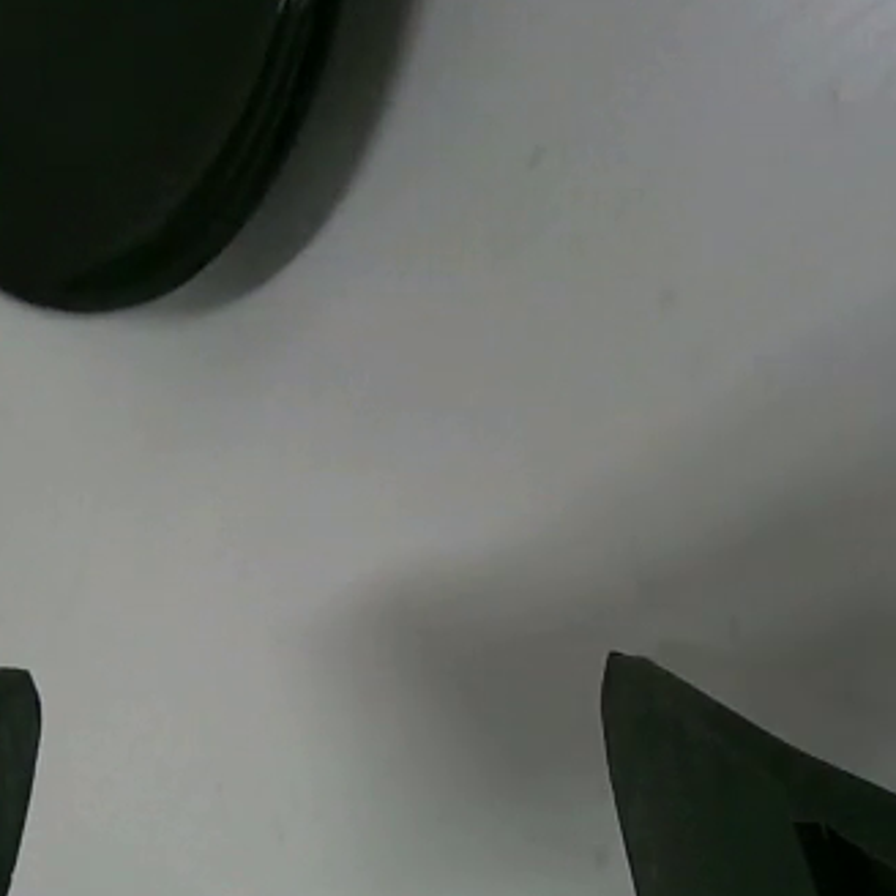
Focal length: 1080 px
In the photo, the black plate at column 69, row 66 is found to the left of the gripper.
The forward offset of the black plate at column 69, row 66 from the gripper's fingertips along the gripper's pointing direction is 11.1 cm.
